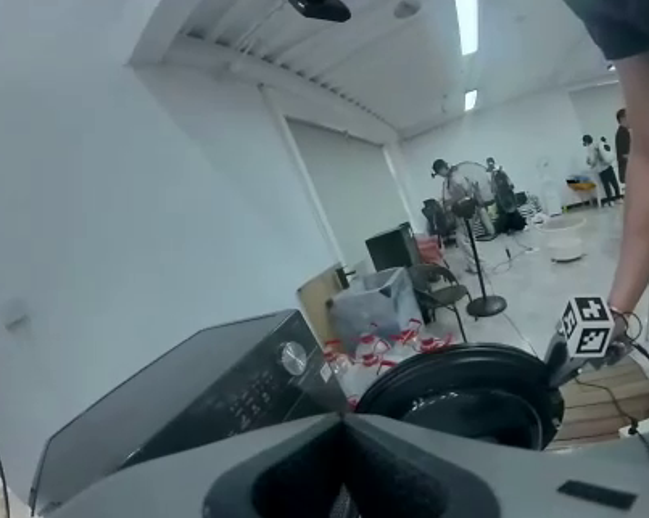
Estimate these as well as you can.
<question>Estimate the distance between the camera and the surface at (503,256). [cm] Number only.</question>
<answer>248.0</answer>
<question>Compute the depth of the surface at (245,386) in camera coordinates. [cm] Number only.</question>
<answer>35.9</answer>
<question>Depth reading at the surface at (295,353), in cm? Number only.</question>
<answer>47.2</answer>
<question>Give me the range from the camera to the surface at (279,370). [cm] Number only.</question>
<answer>42.5</answer>
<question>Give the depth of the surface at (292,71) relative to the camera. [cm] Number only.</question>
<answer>251.2</answer>
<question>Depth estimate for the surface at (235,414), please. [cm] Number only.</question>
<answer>32.6</answer>
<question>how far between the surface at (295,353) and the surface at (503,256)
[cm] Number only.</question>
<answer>297.0</answer>
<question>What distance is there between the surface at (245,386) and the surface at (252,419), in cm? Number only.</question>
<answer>5.6</answer>
